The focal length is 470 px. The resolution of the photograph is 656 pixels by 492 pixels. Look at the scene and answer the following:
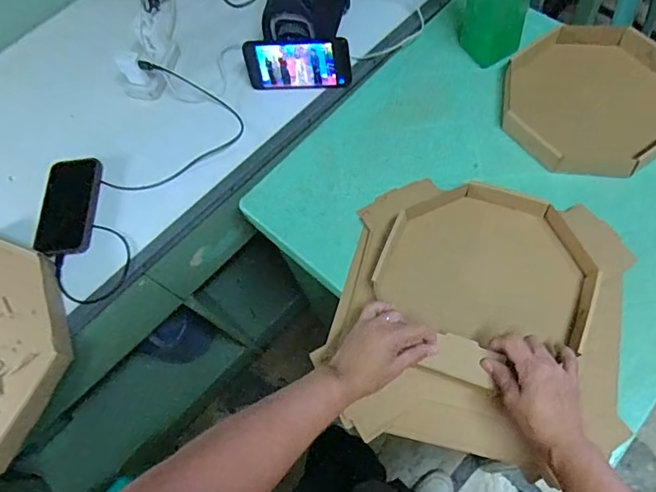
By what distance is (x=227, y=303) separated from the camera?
134.1cm

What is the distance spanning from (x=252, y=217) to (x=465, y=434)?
0.419 metres

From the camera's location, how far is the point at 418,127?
0.749m

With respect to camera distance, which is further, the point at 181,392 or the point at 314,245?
the point at 181,392

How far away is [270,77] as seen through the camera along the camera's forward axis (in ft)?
2.545

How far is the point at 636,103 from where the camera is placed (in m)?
0.739

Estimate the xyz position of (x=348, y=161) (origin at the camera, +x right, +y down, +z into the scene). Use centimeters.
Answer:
(3.3, -13.1, 73.2)

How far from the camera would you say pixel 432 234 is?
64.4 centimetres

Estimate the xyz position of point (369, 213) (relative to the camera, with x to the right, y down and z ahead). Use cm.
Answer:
(6.0, -4.7, 68.1)

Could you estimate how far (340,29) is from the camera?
798 mm

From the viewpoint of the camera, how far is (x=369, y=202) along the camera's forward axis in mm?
705

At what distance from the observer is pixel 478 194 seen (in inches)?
25.17

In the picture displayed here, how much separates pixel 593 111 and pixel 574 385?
20.61 inches

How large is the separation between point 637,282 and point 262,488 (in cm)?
52.0

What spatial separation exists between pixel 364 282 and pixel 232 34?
0.536 meters

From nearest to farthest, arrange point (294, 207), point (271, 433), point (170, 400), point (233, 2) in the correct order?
point (271, 433), point (294, 207), point (233, 2), point (170, 400)

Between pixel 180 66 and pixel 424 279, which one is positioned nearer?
pixel 424 279

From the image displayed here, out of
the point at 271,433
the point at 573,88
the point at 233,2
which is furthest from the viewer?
the point at 233,2

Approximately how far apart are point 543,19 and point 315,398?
2.385ft

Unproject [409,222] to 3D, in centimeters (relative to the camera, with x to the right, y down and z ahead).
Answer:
(11.3, -3.3, 64.7)

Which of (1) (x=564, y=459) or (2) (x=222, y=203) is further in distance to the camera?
(2) (x=222, y=203)

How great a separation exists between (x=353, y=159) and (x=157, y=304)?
15.96 inches

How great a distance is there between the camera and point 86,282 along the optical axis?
2.321 feet
